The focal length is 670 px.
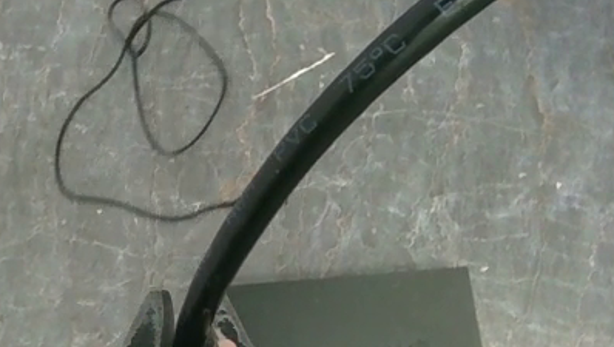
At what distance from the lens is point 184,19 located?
516 mm

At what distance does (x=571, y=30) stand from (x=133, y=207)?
344 mm

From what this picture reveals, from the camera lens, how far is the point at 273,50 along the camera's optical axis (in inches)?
20.08

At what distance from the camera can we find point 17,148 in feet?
1.535

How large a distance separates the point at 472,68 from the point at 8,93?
1.133 ft

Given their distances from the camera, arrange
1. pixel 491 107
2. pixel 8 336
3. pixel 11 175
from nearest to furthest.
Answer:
pixel 8 336 → pixel 11 175 → pixel 491 107

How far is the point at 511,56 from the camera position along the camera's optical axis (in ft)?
1.706

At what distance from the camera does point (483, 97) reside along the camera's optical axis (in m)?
0.506

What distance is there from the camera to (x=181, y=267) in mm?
444

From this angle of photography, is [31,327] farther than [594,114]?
No

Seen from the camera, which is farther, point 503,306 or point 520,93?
point 520,93

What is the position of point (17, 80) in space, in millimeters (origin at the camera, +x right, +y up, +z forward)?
(-222, 72, 488)

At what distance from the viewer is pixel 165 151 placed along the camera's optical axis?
475 mm

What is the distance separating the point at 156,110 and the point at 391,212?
0.601 feet

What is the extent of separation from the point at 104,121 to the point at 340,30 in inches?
7.47

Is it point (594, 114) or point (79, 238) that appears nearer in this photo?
point (79, 238)

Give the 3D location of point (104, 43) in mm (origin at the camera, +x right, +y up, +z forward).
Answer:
(-157, 100, 504)

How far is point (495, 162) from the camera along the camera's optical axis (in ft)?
1.602

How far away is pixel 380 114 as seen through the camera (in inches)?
19.54

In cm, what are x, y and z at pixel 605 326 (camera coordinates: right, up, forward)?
(18.7, -9.8, 45.2)

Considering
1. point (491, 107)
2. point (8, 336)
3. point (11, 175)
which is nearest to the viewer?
point (8, 336)

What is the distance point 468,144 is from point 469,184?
0.030 metres

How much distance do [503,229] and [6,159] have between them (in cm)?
35.3
